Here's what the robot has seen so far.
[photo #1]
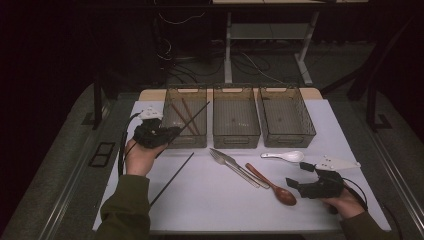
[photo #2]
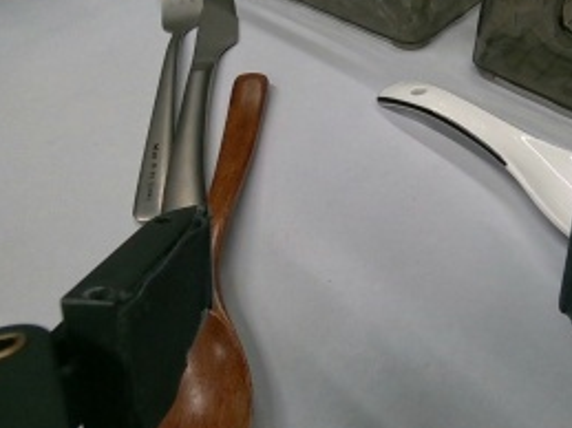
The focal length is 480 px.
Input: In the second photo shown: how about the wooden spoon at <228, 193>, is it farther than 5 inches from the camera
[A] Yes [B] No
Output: A
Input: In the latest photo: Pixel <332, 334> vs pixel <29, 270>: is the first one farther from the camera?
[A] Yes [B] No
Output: B
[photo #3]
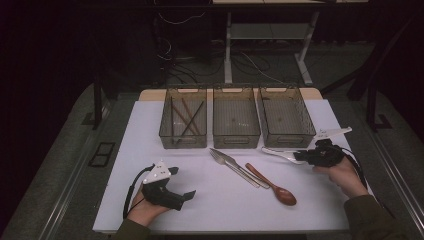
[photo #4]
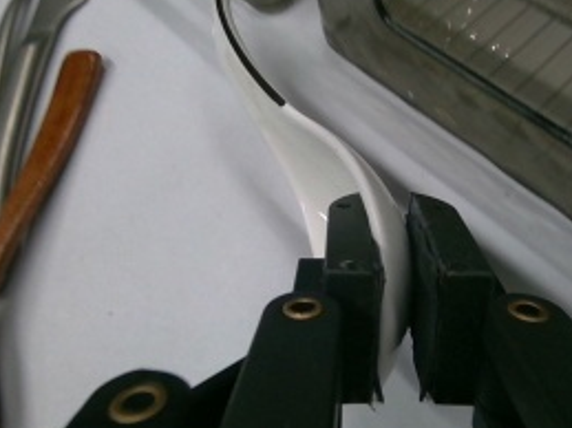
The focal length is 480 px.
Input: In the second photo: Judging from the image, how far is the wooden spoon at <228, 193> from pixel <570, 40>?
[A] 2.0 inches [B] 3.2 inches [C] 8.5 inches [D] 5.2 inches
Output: D
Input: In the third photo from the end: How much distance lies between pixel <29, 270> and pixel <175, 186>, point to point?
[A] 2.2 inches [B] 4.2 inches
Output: A
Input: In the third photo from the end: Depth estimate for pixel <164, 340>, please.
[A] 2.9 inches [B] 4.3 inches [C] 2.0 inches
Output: A
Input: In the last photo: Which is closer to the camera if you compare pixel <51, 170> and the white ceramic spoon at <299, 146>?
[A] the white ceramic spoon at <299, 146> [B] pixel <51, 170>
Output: A
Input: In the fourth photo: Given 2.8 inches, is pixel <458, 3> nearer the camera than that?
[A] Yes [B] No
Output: B
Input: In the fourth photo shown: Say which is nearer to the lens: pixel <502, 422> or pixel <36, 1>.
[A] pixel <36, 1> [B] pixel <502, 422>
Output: B
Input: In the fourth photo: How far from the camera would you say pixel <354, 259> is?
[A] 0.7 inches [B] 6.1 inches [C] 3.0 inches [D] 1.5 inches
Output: C
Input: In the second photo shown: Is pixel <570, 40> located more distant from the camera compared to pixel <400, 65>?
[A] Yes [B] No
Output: B
